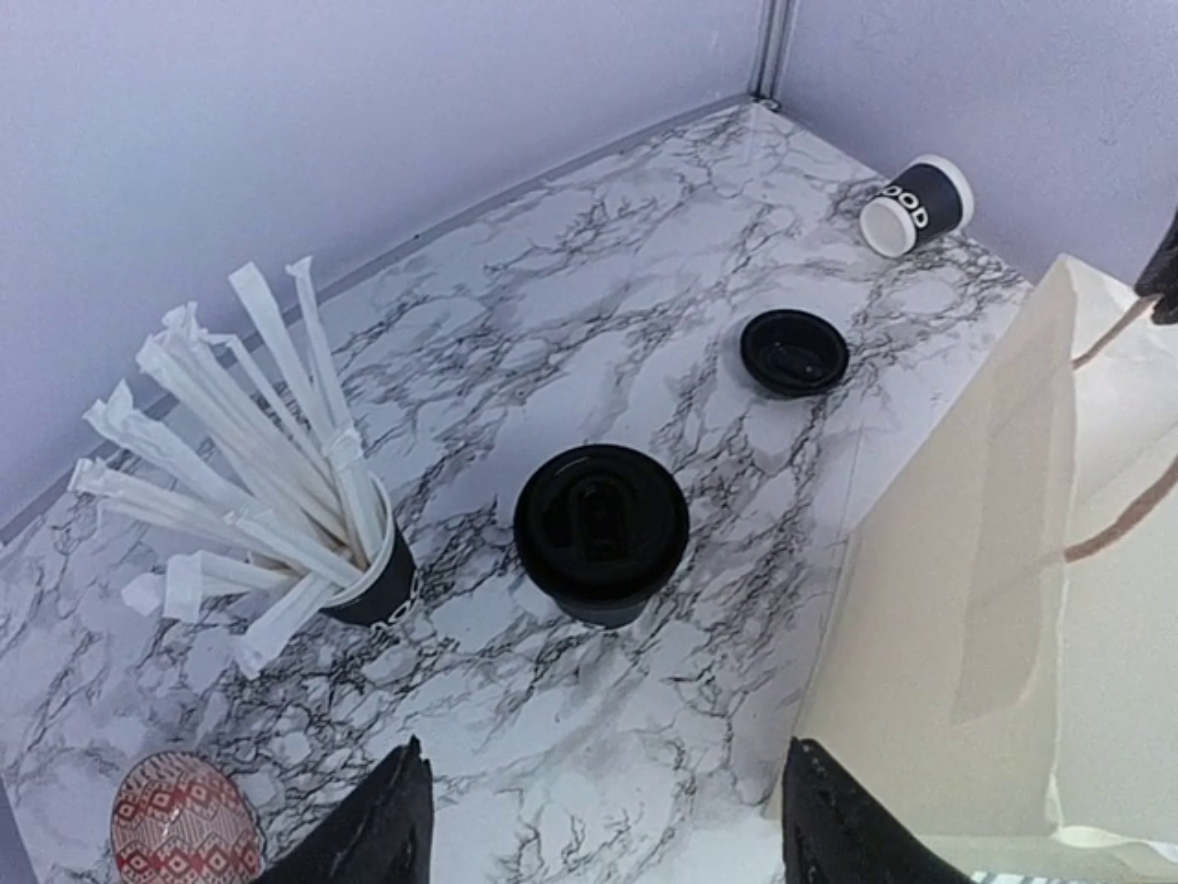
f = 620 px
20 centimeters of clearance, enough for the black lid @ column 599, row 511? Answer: Yep.
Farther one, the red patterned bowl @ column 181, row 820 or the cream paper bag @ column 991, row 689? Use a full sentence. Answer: Measured from the camera, the farther of the red patterned bowl @ column 181, row 820 and the cream paper bag @ column 991, row 689 is the red patterned bowl.
